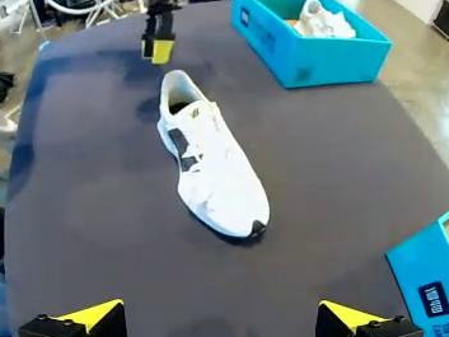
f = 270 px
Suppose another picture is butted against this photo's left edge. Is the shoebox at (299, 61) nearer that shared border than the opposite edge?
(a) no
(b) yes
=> a
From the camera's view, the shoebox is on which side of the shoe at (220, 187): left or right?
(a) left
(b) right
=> b
